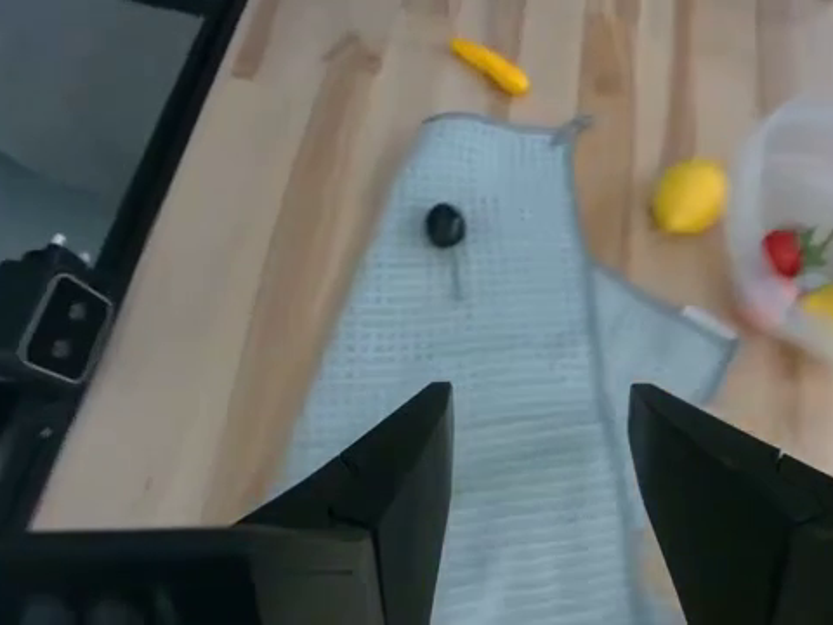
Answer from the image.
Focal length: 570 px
Operator: How wide is the lemon at (x=691, y=191), so I know how far to open the claw? Round it.
Robot: 4cm
Operator: How far away from the viewer does the lemon at (x=691, y=191) sit? Round it.
Robot: 33cm
